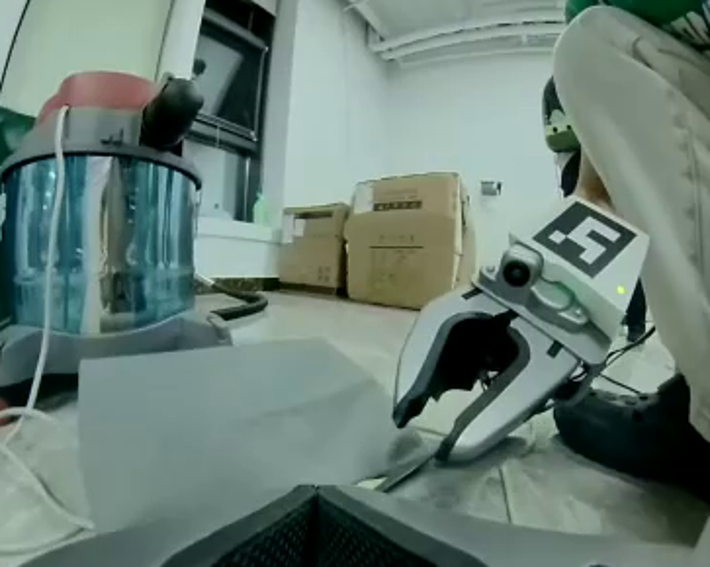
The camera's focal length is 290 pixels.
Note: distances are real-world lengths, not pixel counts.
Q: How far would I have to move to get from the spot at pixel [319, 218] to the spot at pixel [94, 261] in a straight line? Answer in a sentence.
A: It's about 1.460 metres.
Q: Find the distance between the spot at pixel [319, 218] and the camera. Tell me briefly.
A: Roughly 1.694 metres.
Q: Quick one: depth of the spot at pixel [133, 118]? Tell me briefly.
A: About 0.296 metres.
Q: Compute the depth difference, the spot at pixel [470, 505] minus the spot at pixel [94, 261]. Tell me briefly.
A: Just about -0.080 metres.
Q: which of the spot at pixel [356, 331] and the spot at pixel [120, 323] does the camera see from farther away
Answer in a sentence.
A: The spot at pixel [356, 331] is the farther one.
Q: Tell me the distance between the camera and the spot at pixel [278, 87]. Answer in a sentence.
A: I'd say 1.955 metres.
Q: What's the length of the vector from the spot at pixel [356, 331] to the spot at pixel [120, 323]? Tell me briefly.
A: approx 0.640 metres
